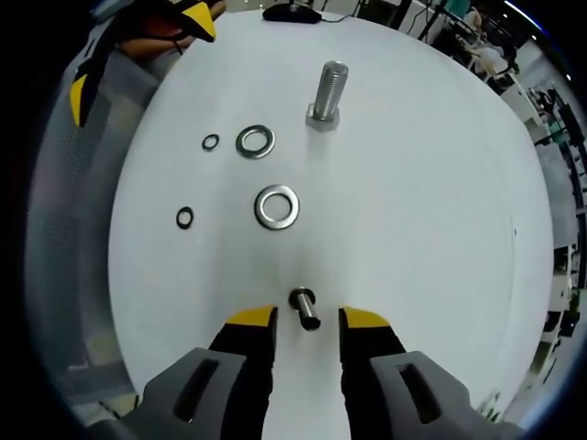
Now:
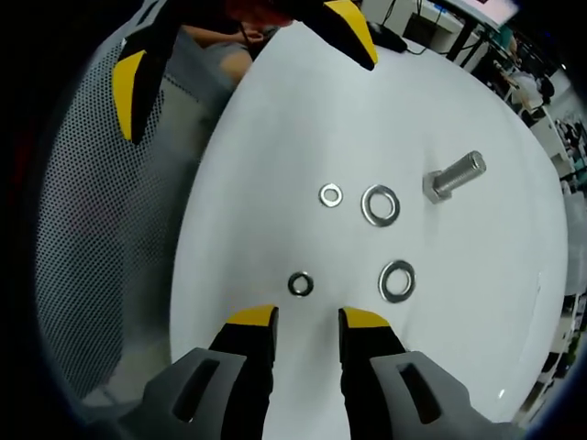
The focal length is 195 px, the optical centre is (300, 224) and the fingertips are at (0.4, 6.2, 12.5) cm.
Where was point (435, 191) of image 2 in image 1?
[317, 118]
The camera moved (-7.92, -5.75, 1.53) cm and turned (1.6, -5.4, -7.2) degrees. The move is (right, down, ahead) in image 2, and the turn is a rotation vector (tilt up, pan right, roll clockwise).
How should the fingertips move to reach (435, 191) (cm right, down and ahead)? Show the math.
In image 1: (317, 118)
Lens distortion: too large to triangulate
Depth by eye ≈ 14.6 cm
Right of the camera ≈ 12.3 cm
Down from the camera ≈ -3.1 cm
From the fingertips = (right, down, depth) − fingertips = (12.3, -3.1, 14.6) − (0.4, 6.2, 12.5) = (11.9, -9.3, 2.1) cm
Would the fingertips close on that exact spot? no
